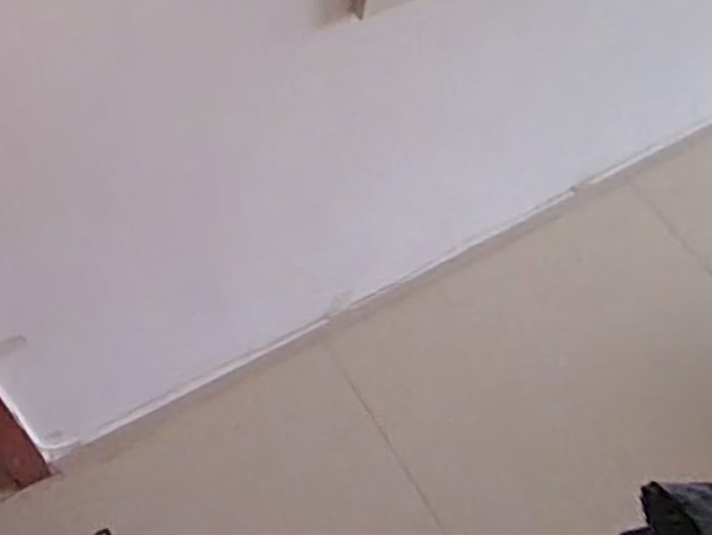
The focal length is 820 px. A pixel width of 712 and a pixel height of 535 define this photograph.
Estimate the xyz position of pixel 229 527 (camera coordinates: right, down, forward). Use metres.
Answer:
(-0.234, 0.475, 1.494)

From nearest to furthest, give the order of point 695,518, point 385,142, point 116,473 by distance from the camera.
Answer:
point 695,518 < point 116,473 < point 385,142

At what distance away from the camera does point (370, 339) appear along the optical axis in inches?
63.69

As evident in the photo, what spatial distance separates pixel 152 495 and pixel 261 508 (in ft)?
0.661

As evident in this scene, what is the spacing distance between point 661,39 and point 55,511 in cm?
150.5

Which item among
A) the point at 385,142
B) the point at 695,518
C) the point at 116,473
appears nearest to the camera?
the point at 695,518

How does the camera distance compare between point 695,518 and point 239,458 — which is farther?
point 239,458

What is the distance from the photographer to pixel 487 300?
67.25 inches

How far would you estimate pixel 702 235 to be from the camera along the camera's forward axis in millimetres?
1903

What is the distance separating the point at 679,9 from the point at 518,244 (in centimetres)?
57.8

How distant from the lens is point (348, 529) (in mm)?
1510

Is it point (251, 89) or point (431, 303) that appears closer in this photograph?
point (251, 89)

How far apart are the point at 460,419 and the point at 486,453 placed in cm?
7.6

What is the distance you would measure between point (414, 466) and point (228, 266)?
499mm

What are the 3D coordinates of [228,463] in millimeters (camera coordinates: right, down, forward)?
(-241, 366, 1520)

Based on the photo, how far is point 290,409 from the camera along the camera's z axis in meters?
1.560

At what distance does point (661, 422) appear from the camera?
172.2cm

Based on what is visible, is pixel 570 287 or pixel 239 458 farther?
pixel 570 287

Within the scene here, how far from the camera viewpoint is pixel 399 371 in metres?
1.626

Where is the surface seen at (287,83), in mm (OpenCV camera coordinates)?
(-128, -337, 1500)

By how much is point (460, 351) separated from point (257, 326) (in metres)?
0.406

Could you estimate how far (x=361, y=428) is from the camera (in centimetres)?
156.7

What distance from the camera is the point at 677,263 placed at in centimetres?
186.7
